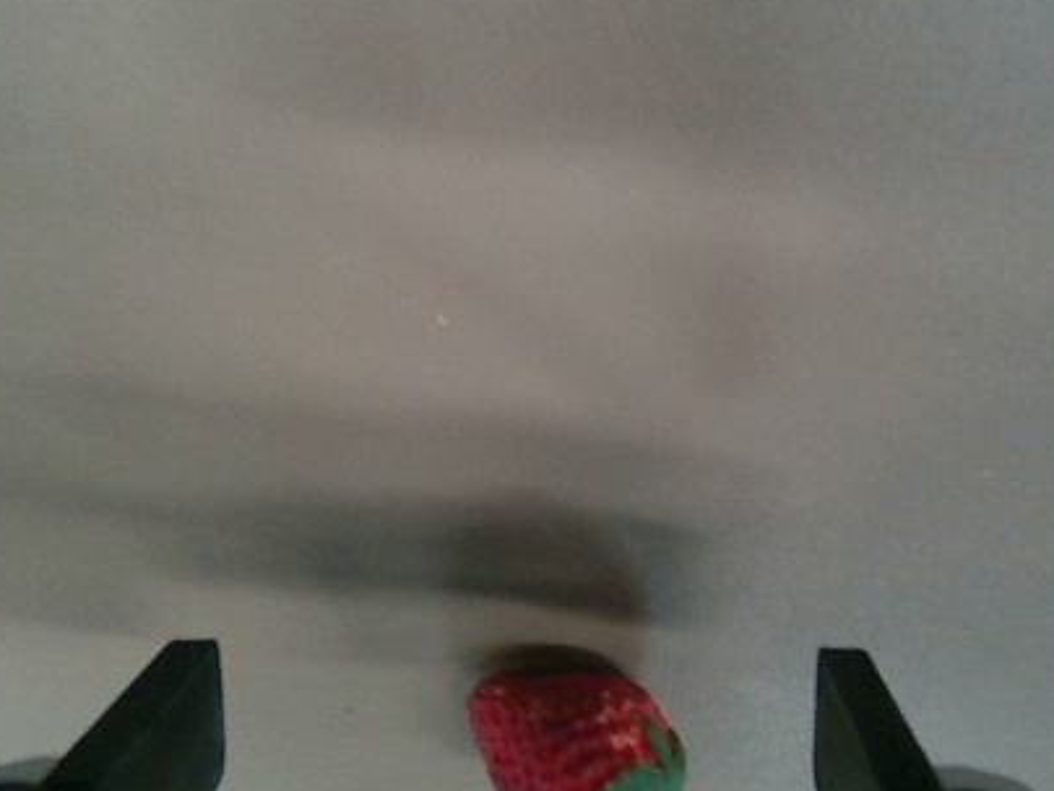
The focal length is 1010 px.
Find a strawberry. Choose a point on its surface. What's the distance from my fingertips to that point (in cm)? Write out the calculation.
Where the fingertips would meet: pixel (528, 664), depth ≈ 16.4 cm
Strawberry: pixel (584, 761), depth ≈ 15.6 cm
Ahead = object depth - fingertip depth = 15.6 - 16.4 = -0.8 cm
Right of the fingertips ≈ 0.9 cm
Down from the fingertips ≈ 1.2 cm
Straight-line distance = √(ahead² + right² + down²) = √((-0.8)² + 0.9² + 1.2²) = 1.7 cm
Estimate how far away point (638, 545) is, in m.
0.16
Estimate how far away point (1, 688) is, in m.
0.17
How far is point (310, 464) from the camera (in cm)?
15.4
